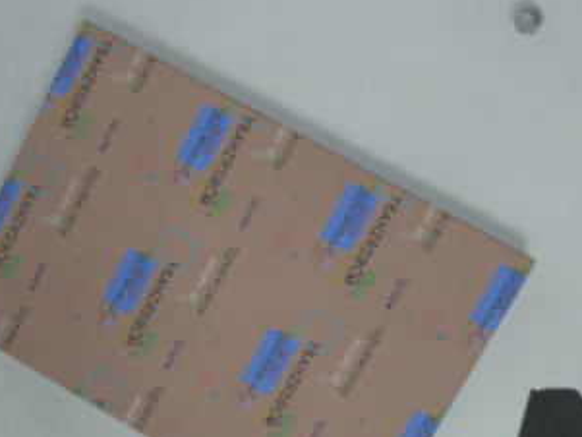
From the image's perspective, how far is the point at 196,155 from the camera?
0.30 m

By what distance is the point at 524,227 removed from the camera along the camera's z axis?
0.991 feet

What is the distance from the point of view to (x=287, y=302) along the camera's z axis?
0.979 feet

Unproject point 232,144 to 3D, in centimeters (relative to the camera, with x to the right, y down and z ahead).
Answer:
(-2.3, -3.0, 29.9)

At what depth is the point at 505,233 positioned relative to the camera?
30.3cm

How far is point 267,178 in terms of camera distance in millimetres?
298

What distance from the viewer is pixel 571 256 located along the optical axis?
30.1cm

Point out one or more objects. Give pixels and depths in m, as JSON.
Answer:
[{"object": "book", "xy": [232, 289], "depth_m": 0.300}, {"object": "nut", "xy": [536, 14], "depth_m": 0.297}]

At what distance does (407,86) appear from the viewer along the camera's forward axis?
0.30 meters

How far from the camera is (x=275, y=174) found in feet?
0.98

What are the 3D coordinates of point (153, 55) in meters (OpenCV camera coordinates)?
(-0.058, -0.069, 0.314)
